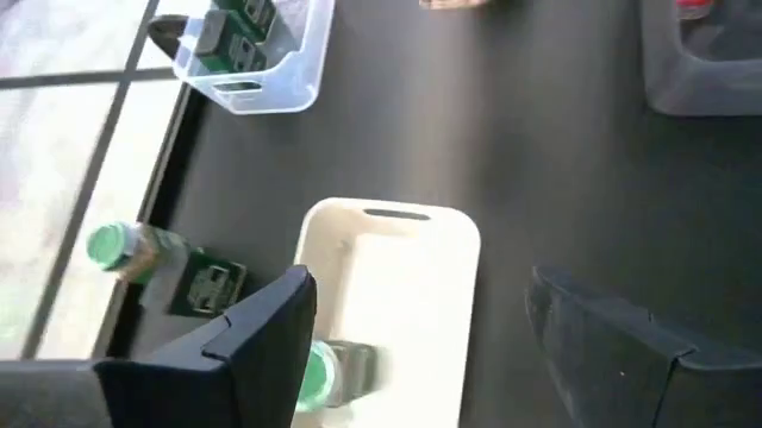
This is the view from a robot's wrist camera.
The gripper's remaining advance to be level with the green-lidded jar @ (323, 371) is 10 cm.
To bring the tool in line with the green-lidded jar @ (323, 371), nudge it left.
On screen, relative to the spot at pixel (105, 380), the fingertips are higher.
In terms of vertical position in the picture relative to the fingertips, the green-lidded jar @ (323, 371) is further down.
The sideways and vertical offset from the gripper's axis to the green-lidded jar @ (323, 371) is 5 cm to the left and 12 cm down.
